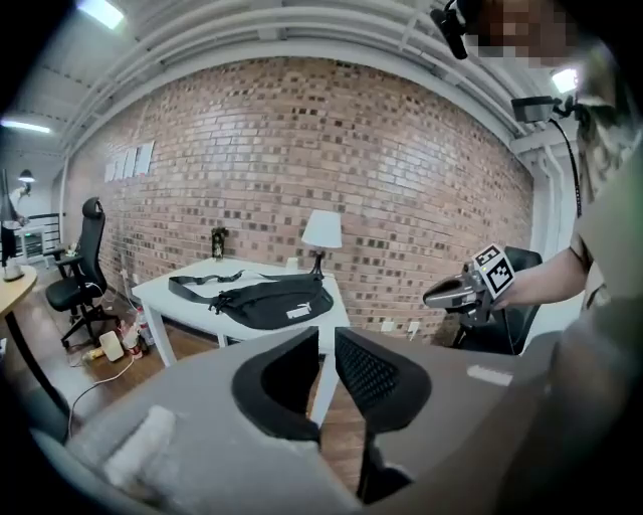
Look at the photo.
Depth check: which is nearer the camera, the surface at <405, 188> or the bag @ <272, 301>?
The bag @ <272, 301>.

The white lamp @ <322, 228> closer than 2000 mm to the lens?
Yes.

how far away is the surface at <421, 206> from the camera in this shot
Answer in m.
Roughly 0.897 m.

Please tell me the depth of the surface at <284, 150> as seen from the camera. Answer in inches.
Roughly 31.1 in.

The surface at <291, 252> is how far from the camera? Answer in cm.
Roughly 91.7 cm.

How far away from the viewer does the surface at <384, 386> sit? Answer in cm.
Roughly 5.2 cm.

